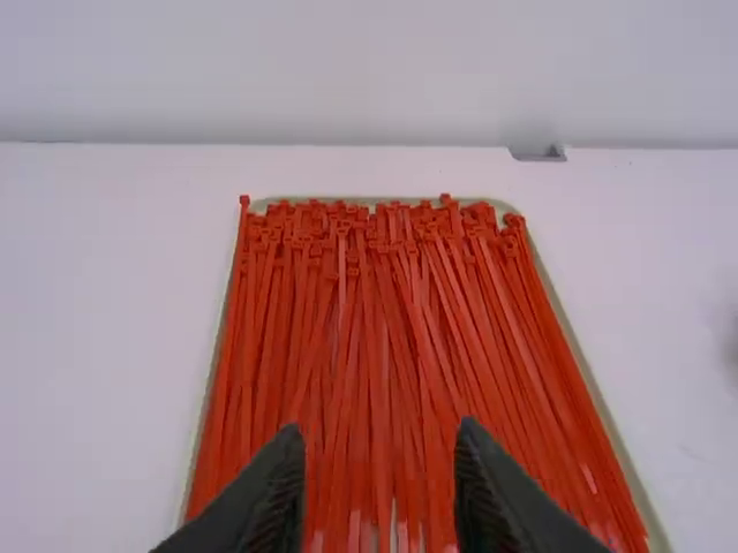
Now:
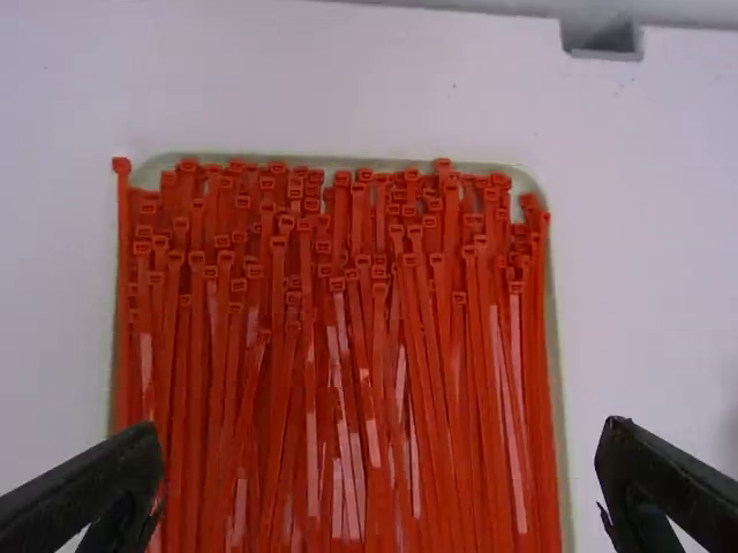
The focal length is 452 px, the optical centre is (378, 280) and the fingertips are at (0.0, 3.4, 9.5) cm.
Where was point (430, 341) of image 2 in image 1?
[453, 278]
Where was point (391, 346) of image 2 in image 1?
[424, 285]
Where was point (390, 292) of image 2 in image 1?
[419, 257]
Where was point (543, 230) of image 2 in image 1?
[521, 225]
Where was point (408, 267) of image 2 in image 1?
[430, 241]
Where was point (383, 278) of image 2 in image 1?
[414, 248]
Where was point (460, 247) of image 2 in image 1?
[465, 233]
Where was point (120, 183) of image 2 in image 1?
[242, 209]
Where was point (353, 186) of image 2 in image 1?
[388, 208]
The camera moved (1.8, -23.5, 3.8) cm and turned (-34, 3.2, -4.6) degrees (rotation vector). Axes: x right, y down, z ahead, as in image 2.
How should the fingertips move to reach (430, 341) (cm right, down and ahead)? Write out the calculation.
Match in image 1: (453, 278)
Lens distortion: small
Without the rotation = (453, 278) rotated by (34, -3.2, 4.6) degrees = (451, -19)
Parallax in y = -19 - 341 = -360 px
Pixels from centre = -19 - 280 = -299 px
Depth = (focal length * move down - pixels from centre * move ahead) / parallax = (452 * (-23.5) - (-299) * 3.8) / (-360) = (-10622 - (-1136.2)) / (-360) = -9485.8 / (-360) = 26.3 cm
Right of the camera = (x - centre x) * depth / focal length = (430 - 378) * 26.3 / 452 = 3.0 cm
Down from the camera = (y - centre y) * depth / focal length = (341 - 280) * 26.3 / 452 = 3.5 cm
Offset = (right, down, depth) - fingertips = (3.0, 3.5, 26.3) - (0.0, 3.4, 9.5) = (3.0, 0.1, 16.8) cm
Would the fingertips close on that exact spot? no
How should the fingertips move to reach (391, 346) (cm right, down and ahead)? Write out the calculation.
Match in image 1: (424, 285)
Lens distortion: small
Without the rotation = (424, 285) rotated by (34, -3.2, 4.6) degrees = (416, -13)
Parallax in y = -13 - 346 = -359 px
Pixels from centre = -13 - 280 = -293 px
Depth = (focal length * move down - pixels from centre * move ahead) / parallax = (452 * (-23.5) - (-293) * 3.8) / (-359) = (-10622 - (-1113.4)) / (-359) = -9508.6 / (-359) = 26.5 cm
Right of the camera = (x - centre x) * depth / focal length = (391 - 378) * 26.5 / 452 = 0.8 cm
Down from the camera = (y - centre y) * depth / focal length = (346 - 280) * 26.5 / 452 = 3.9 cm
Offset = (right, down, depth) - fingertips = (0.8, 3.9, 26.5) - (0.0, 3.4, 9.5) = (0.8, 0.5, 17.0) cm
Would the fingertips close on that exact spot? no
